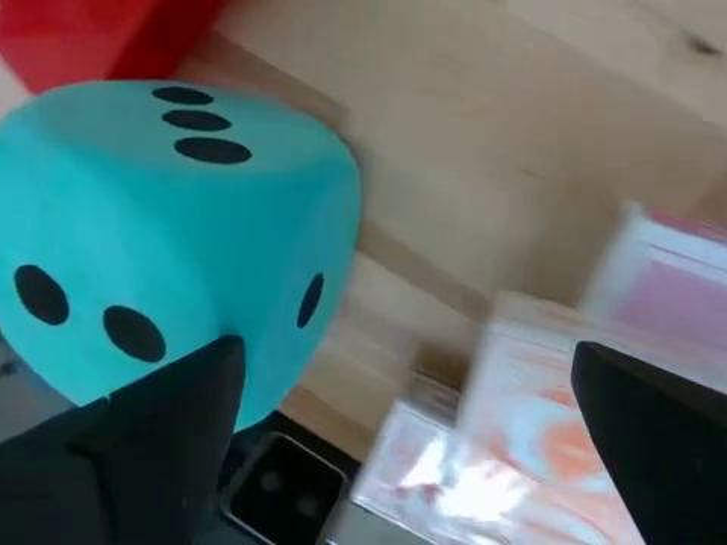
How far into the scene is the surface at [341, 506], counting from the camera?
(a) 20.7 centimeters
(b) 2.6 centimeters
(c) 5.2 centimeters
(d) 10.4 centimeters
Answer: a
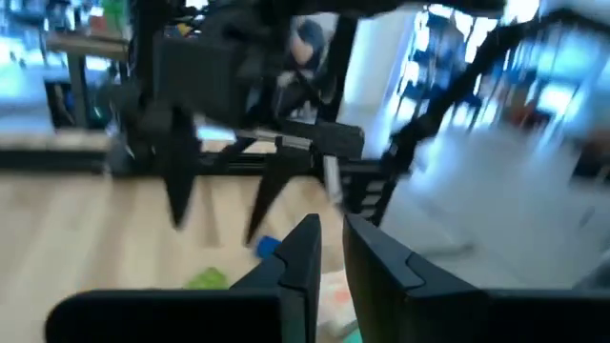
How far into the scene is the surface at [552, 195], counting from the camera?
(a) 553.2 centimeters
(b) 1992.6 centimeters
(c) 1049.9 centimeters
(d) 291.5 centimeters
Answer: d
